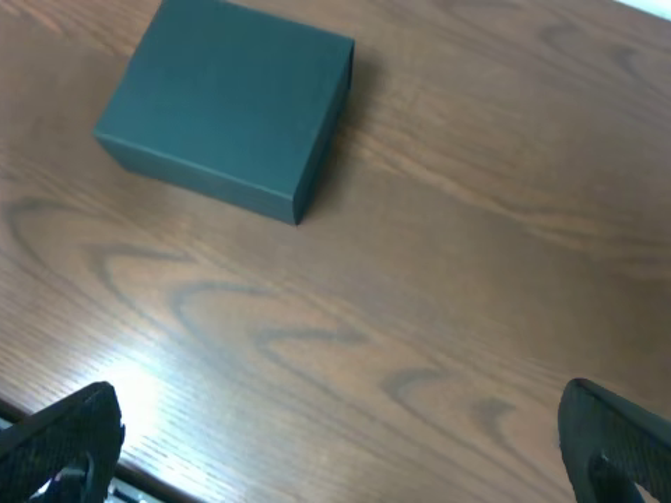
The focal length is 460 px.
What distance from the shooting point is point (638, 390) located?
1.487ft

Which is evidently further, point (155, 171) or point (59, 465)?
point (155, 171)

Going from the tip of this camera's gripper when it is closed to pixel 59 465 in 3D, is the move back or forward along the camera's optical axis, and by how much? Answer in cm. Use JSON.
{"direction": "back", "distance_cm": 1.8}

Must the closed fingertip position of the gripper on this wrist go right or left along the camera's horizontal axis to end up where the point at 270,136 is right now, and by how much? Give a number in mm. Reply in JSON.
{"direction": "left", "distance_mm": 60}

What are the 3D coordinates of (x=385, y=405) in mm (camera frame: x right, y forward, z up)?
(48, 442, -150)

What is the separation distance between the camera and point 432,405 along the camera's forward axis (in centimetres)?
44.3

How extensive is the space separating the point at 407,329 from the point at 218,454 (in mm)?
218

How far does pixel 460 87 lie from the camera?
1.766ft

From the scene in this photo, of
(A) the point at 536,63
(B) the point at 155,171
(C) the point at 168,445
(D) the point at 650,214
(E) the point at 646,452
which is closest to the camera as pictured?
(E) the point at 646,452

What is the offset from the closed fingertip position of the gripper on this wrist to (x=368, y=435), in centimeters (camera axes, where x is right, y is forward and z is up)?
(3.2, 33.9, -14.1)

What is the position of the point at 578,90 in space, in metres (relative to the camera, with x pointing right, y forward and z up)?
(0.292, 0.543, 0.195)

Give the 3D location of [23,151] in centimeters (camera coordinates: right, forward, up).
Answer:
(-34.7, 49.7, 11.1)

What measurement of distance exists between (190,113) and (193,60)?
0.058 m

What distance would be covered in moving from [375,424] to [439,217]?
0.224 m

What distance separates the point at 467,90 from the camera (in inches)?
21.16

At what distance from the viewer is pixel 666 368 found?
460 millimetres

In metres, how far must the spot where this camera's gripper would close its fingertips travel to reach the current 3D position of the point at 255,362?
0.369

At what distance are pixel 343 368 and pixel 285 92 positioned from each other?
0.273m

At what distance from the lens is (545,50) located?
1.825ft

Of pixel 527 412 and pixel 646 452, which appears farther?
pixel 527 412

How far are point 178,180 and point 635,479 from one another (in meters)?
0.465

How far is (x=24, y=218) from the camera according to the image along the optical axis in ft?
1.565

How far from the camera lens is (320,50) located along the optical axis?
44.6 cm

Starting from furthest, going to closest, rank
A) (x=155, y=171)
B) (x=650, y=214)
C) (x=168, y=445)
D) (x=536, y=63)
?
(x=536, y=63) → (x=650, y=214) → (x=155, y=171) → (x=168, y=445)

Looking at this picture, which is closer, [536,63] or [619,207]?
[619,207]

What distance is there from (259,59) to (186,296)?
0.248 meters

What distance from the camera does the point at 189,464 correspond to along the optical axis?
421 millimetres
